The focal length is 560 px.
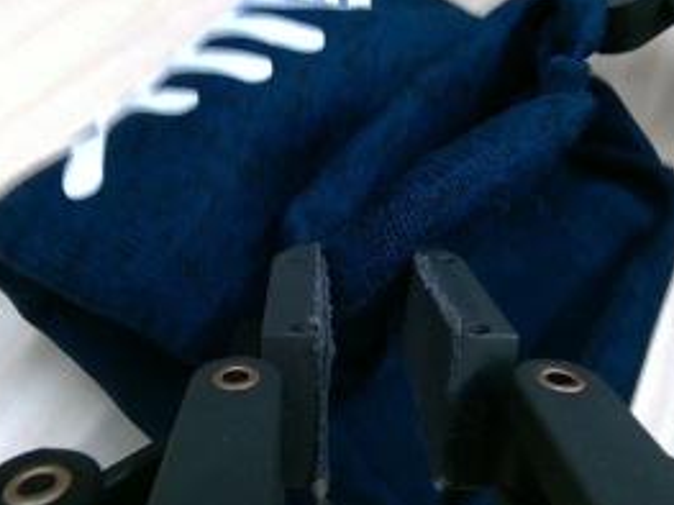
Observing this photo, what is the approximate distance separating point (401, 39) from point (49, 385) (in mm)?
143

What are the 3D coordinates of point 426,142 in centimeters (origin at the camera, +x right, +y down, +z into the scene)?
(2.2, -2.7, 13.6)

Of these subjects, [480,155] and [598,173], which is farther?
[598,173]

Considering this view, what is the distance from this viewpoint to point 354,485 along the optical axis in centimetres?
14.0

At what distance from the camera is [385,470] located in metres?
0.157

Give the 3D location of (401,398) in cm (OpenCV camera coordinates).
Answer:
(1.9, 4.4, 16.9)

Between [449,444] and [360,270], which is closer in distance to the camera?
[449,444]

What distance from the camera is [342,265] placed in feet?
0.337

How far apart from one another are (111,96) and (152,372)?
13.3cm

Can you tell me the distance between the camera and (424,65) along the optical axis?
15.5 centimetres

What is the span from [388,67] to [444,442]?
0.106 meters

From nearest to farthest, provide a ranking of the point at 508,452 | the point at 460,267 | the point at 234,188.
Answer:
the point at 508,452, the point at 460,267, the point at 234,188

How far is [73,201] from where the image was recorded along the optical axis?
116mm

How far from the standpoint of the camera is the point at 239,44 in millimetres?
149

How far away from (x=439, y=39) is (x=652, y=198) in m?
0.118

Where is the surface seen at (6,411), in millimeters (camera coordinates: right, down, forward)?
(-93, 45, 152)

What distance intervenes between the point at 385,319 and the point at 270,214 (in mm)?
36

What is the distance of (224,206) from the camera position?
0.117 meters

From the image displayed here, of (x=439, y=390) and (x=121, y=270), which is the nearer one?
(x=439, y=390)

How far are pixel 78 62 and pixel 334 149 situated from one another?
0.491ft

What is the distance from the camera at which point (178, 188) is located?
0.128 m

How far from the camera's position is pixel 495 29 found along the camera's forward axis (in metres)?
0.153

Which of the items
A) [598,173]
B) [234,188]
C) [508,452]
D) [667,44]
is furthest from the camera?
[667,44]
